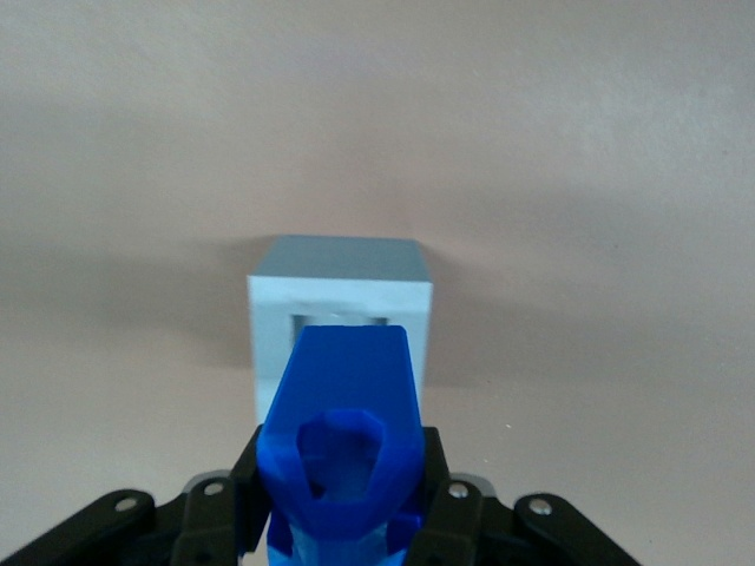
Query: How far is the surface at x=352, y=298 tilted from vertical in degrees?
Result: 88
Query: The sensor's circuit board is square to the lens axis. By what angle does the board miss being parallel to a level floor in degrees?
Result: 21
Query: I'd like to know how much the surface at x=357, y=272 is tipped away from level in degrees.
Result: 88
